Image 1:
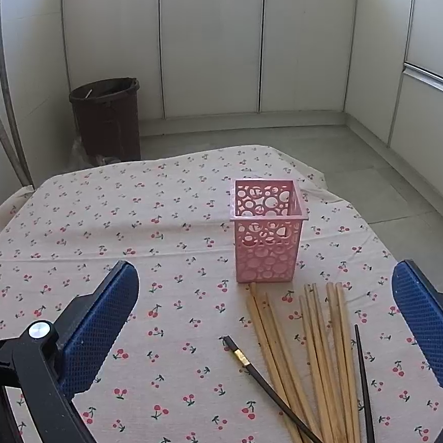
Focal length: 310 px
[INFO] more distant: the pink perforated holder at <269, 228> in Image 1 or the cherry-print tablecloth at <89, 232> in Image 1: The cherry-print tablecloth
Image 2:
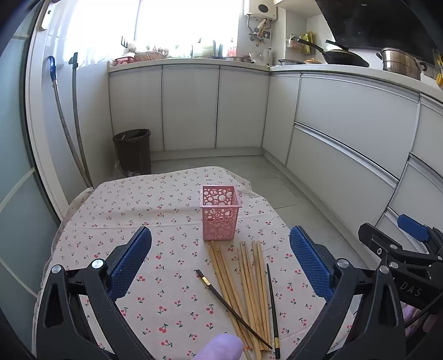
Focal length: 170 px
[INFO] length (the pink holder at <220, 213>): 12.3 centimetres
